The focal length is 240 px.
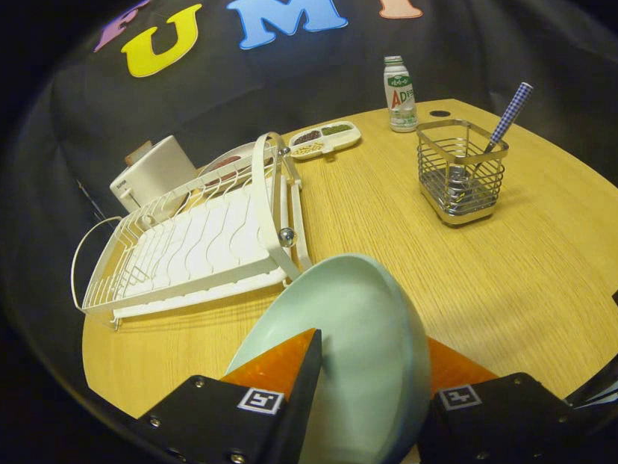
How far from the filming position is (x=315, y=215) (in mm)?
326

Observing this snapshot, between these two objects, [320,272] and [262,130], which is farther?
[262,130]

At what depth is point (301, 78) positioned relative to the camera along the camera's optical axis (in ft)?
2.071

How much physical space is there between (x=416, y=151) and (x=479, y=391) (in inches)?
16.62

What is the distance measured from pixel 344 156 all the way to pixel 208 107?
0.536m

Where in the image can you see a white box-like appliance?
(153,172)

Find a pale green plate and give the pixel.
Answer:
(360, 346)

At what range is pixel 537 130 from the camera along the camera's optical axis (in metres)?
0.484

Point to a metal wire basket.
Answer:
(461,174)

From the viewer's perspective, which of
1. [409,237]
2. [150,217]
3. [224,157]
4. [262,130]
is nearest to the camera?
[409,237]

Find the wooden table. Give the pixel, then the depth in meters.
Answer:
(547, 271), 0.140 meters

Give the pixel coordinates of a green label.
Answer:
(400, 96)

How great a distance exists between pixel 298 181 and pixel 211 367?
0.342 metres

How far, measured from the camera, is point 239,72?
1.906 feet

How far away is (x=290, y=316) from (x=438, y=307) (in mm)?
121

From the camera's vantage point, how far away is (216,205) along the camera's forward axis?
0.436 metres

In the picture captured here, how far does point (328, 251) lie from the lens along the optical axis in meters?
0.265

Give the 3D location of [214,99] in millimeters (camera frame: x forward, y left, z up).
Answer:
(626, 327, 473)

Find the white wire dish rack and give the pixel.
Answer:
[196,249]

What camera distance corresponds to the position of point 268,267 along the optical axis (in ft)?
0.668

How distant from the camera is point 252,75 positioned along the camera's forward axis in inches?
23.49

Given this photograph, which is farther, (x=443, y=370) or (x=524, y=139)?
(x=524, y=139)

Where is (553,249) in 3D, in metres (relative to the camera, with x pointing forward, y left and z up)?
(0.151, -0.240, -0.020)
